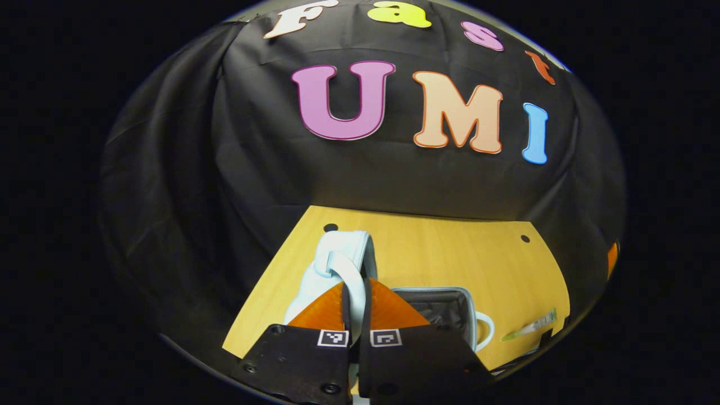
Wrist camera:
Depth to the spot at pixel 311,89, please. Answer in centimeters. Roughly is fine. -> About 44 centimeters.
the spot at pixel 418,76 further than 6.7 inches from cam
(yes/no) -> Yes.
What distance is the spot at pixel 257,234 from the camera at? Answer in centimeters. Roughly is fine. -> About 85 centimeters.
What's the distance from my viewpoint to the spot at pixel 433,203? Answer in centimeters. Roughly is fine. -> About 64 centimeters.
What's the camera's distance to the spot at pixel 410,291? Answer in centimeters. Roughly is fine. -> About 37 centimeters.
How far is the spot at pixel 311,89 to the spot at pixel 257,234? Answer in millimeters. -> About 822 millimeters.
